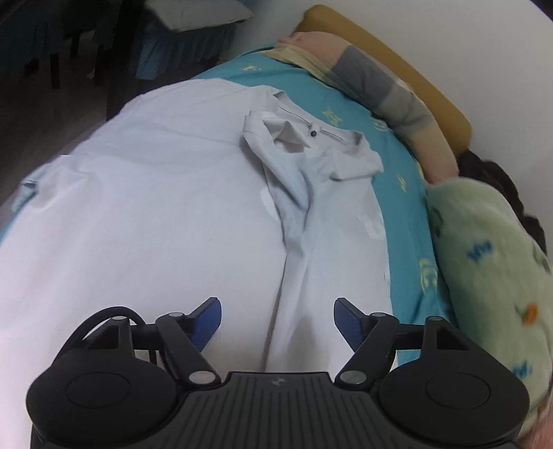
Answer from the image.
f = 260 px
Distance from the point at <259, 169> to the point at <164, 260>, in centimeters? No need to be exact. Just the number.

16

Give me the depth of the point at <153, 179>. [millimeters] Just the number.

225

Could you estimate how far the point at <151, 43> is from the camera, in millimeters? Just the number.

503

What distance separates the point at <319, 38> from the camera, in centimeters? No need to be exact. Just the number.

53

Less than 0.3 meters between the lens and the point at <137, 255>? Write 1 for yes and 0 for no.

1

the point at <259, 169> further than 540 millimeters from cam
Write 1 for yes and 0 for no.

0

